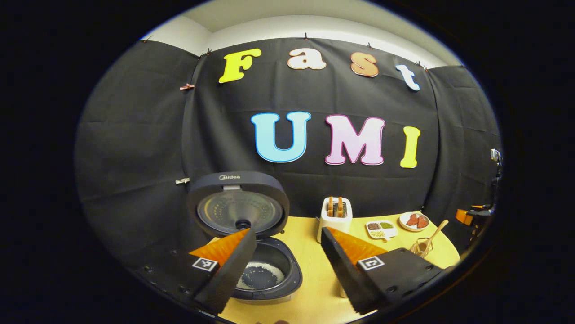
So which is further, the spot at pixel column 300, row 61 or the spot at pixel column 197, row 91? the spot at pixel column 197, row 91
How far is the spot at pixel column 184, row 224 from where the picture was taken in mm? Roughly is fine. about 727 mm
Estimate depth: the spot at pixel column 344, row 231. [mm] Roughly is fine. about 468 mm
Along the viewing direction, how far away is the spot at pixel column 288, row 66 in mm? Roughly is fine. about 699 mm
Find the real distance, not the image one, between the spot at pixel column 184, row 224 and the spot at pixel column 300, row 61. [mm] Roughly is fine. about 1437 mm
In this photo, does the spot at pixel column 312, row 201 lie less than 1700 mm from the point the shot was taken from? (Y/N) Y
